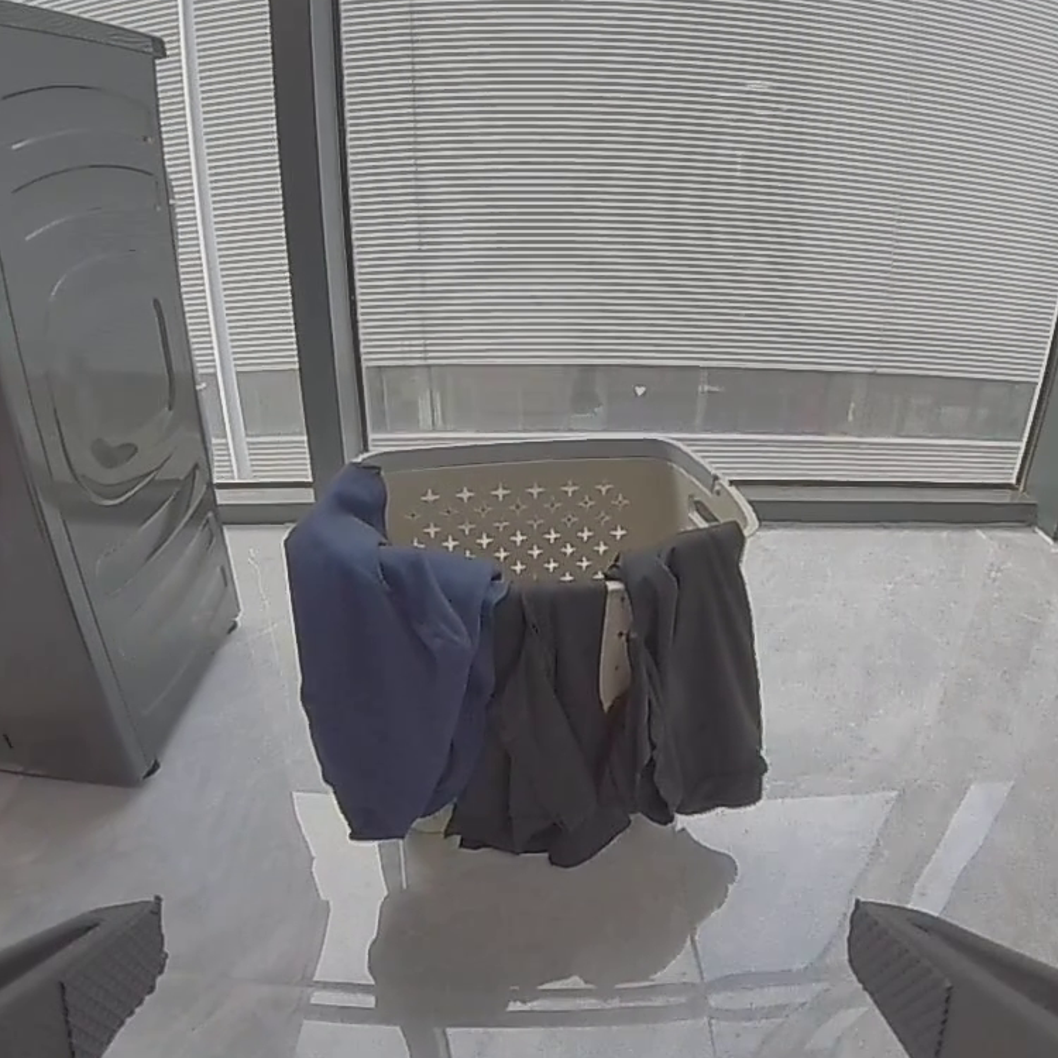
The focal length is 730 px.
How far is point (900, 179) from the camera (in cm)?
114.7
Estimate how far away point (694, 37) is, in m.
1.057
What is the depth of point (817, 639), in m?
1.052
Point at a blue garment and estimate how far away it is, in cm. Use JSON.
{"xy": [395, 629], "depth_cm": 55.7}
